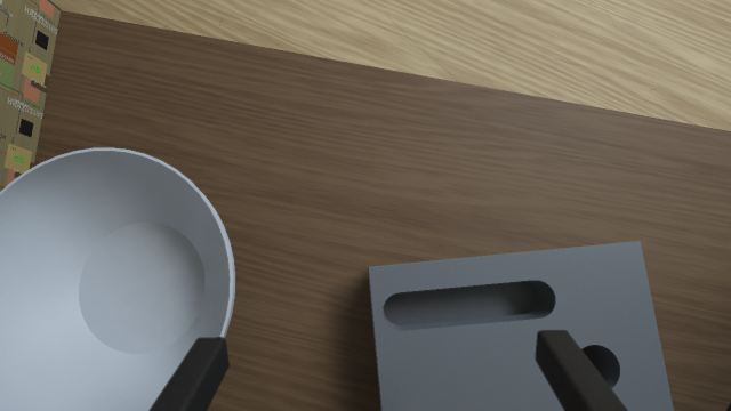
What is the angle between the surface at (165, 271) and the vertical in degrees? 90
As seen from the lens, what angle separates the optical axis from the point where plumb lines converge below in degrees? 9
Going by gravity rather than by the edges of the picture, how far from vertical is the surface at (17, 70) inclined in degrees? 0
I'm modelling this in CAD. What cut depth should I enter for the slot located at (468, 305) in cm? 2.2
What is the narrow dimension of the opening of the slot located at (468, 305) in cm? 1.8
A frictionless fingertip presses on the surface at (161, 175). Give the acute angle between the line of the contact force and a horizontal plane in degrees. 27
